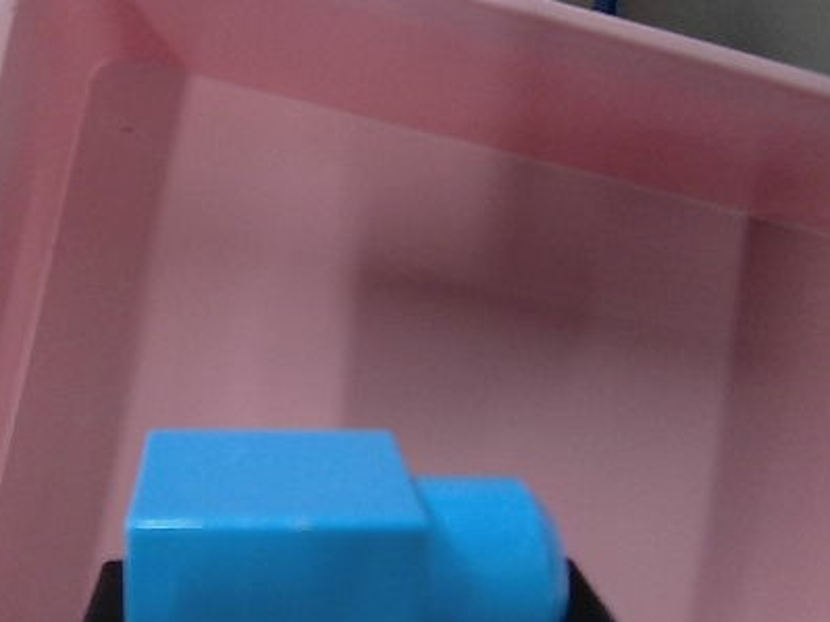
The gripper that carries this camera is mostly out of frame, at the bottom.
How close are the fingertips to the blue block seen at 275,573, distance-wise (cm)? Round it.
5 cm.
